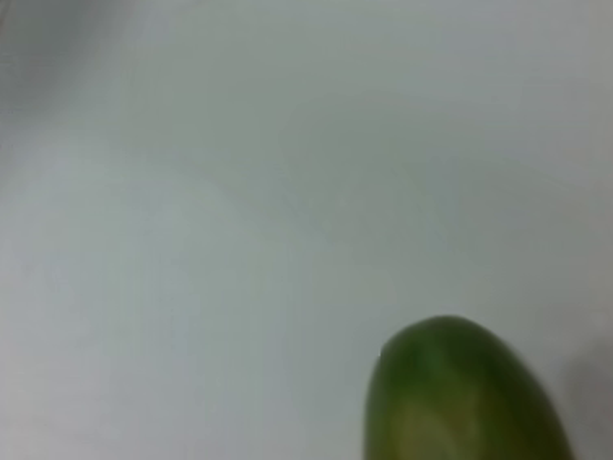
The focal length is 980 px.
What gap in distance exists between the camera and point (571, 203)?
9.04 inches

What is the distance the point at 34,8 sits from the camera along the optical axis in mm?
227

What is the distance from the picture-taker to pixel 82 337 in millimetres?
218

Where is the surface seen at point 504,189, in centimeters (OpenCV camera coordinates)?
(4.6, -0.9, 22.9)

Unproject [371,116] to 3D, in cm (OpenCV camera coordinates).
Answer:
(1.5, -2.7, 22.9)

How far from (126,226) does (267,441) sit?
5.8 centimetres

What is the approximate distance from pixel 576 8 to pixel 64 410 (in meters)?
0.150

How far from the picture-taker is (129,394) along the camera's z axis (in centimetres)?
21.7

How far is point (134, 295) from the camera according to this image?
220 mm

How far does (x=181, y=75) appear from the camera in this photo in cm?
22.7

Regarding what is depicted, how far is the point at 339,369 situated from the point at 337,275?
0.070ft

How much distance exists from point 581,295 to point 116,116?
0.114 meters

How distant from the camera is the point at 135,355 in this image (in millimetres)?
219

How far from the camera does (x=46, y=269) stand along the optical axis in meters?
0.220

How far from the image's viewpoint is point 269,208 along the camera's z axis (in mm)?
225

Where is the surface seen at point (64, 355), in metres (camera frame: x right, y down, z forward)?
(-0.054, 0.028, 0.218)

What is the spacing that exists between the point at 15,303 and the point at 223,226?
1.94 inches

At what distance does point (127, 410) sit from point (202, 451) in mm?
19
